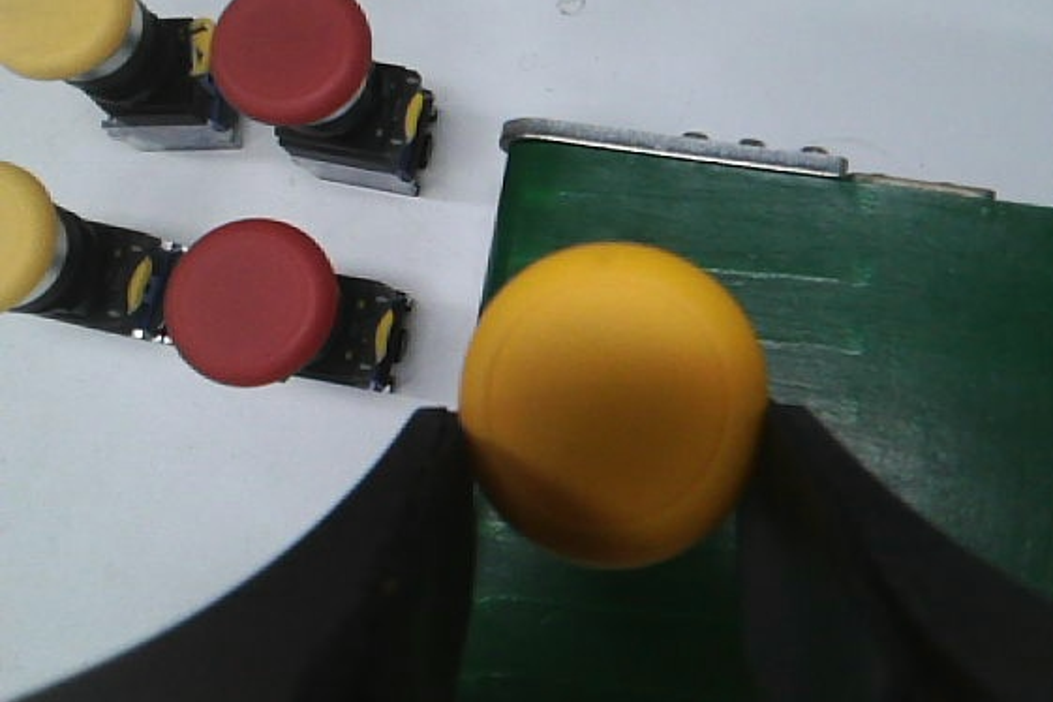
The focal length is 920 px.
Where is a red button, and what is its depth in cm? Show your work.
Position in the image: (252, 291)
Endpoints: (191, 364), (314, 242)
Apparent size = √((314 - 191)² + (364 - 242)²) = 173 px
True size ≈ 3.7 cm
Distance from the camera = focal length × true size / apparent size = 920 × 3.7 / 173 = 19.7 cm
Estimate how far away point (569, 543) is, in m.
0.116
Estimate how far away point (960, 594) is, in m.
0.076
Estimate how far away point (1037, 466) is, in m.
0.192
